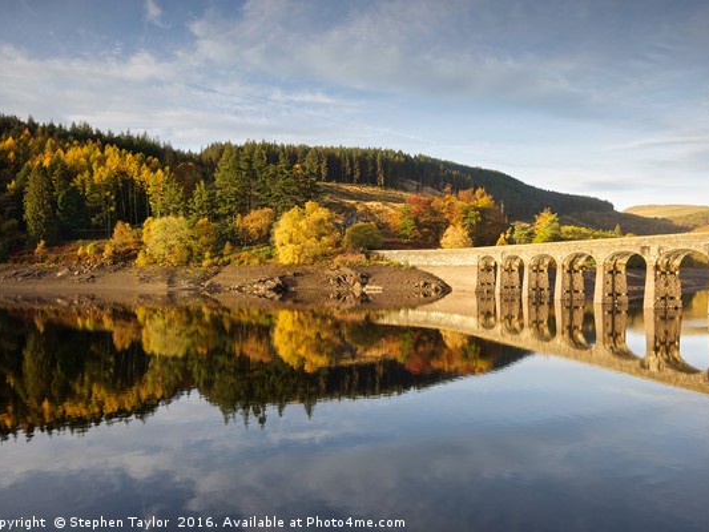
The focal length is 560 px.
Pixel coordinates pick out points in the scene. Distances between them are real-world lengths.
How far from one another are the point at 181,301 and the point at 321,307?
18.6 metres

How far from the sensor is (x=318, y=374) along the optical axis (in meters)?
26.3

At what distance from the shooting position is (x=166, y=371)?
26.7m

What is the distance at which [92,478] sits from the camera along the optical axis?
14.2m

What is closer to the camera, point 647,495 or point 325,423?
point 647,495

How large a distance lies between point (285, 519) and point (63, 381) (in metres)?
16.8

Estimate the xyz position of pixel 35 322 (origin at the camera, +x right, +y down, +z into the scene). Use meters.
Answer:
(-25.10, 4.46, 44.65)

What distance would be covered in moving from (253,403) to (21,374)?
1227cm

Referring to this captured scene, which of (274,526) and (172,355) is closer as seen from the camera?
(274,526)

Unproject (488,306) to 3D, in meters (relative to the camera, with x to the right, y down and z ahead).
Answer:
(15.17, 4.60, 62.35)

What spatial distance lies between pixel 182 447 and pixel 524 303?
55.6 meters

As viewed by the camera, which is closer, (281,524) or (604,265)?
(281,524)

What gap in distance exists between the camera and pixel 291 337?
37.0 meters

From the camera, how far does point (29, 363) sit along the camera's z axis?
28.3 m

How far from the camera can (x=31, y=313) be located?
51.8m

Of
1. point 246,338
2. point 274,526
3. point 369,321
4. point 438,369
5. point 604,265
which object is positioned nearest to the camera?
point 274,526

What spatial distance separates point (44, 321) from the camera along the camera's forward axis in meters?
45.7

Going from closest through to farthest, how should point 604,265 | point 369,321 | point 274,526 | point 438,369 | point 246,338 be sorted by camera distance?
point 274,526 < point 438,369 < point 246,338 < point 369,321 < point 604,265

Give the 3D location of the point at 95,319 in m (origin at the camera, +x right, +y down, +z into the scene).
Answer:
(-21.47, 4.48, 46.85)

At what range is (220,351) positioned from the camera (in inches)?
1243

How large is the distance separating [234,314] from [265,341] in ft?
53.4

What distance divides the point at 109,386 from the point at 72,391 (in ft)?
4.58

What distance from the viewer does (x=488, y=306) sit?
62350mm
